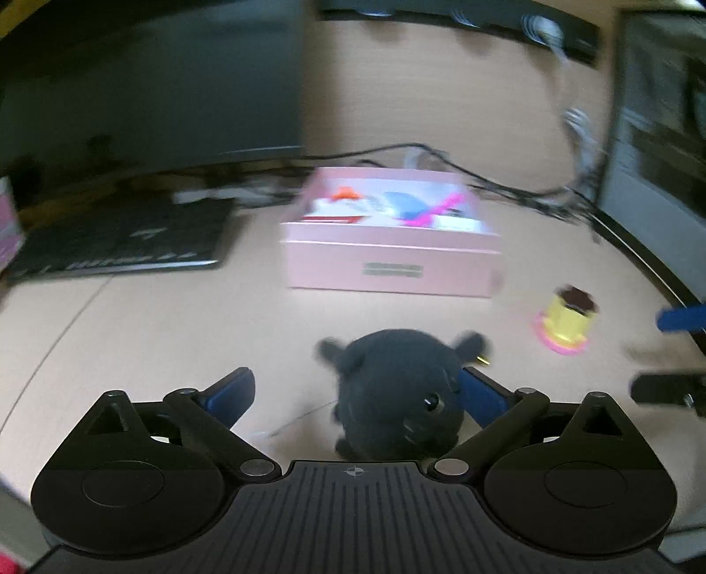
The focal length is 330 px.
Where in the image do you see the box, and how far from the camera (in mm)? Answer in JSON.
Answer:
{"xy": [392, 261], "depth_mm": 290}

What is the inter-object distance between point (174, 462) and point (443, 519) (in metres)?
0.055

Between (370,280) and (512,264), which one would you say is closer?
(370,280)

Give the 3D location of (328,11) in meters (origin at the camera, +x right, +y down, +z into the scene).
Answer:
(-0.038, -0.441, 0.375)

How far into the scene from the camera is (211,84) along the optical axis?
34.6 cm

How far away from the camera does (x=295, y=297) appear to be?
0.308 metres

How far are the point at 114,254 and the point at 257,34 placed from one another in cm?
33.5

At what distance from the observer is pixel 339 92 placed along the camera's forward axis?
46.1 centimetres

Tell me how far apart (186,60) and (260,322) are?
372 millimetres

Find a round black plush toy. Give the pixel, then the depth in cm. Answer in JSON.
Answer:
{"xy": [397, 397], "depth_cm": 13.8}

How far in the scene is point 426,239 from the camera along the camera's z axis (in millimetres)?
276

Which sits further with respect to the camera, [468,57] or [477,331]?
[468,57]

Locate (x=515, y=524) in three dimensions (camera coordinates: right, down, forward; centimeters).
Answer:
(2.8, 3.9, 4.1)

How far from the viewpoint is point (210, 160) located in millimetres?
406

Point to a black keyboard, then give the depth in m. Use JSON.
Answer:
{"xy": [118, 238], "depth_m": 0.356}

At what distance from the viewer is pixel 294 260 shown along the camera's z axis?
11.72 inches

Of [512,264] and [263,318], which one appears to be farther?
[512,264]

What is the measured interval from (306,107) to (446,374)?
19.51 inches

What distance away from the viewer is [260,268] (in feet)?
1.145

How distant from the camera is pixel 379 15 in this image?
35.7cm
